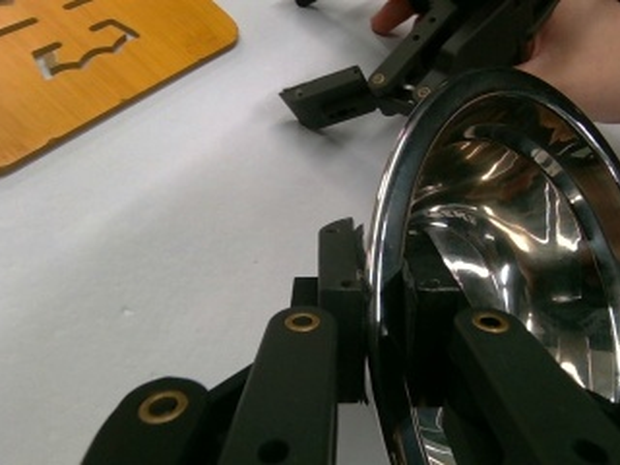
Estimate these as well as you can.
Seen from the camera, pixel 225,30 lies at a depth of 8 in.
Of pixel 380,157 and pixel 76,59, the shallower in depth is pixel 76,59.
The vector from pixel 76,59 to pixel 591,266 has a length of 9 in.
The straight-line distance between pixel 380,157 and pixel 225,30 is 4 in.
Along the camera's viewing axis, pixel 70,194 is 6 in out.
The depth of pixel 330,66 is 9 in.
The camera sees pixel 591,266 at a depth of 6 in.
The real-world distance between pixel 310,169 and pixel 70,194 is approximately 4 in.
